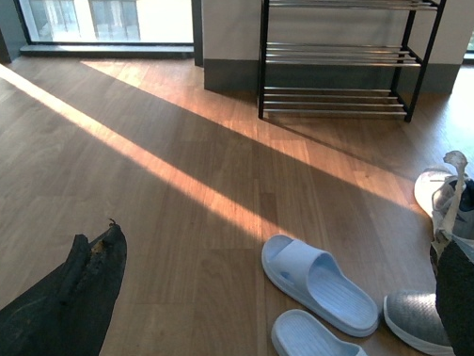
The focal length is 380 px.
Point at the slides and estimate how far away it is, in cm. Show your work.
Position in the image: (317, 282)
Opposite edges: (264, 244), (376, 320)
Size in the image = sqrt((376 - 264)^2 + (320 - 244)^2) = 135 px
Real size: about 23.4 cm
Distance = focal length * real size / size in the image = 380 * 23.4 / 135 = 65.9 cm
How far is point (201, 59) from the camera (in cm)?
158.1
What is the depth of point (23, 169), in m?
0.98
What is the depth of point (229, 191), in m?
0.90
